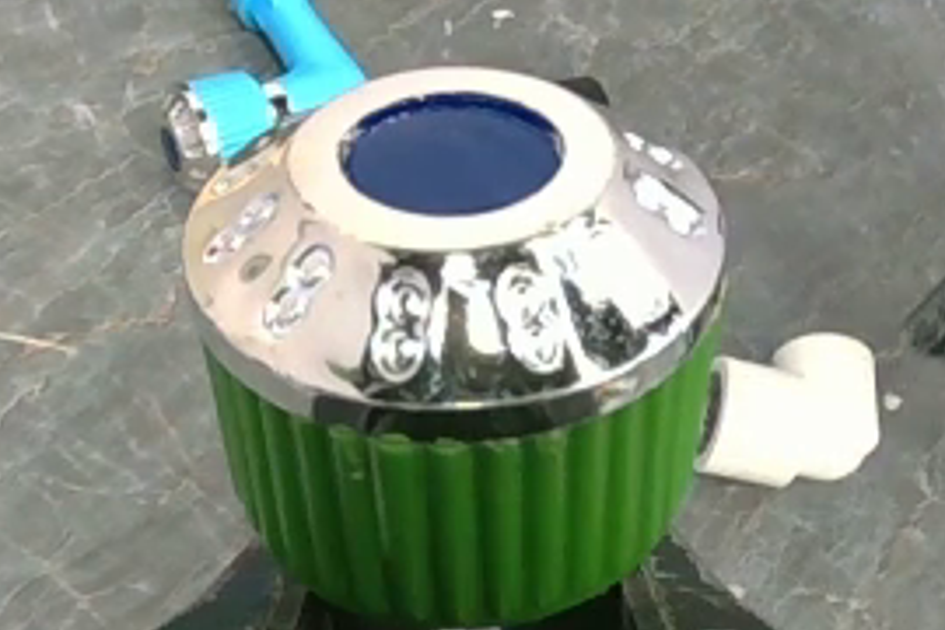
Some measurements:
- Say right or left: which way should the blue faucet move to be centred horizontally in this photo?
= right
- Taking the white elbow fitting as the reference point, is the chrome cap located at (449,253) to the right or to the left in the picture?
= left
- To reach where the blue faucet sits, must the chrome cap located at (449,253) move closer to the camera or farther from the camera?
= farther
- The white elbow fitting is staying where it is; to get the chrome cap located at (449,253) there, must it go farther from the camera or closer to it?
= farther
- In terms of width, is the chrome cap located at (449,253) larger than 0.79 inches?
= Yep
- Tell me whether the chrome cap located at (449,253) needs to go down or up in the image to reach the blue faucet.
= up
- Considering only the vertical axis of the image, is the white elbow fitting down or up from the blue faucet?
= down
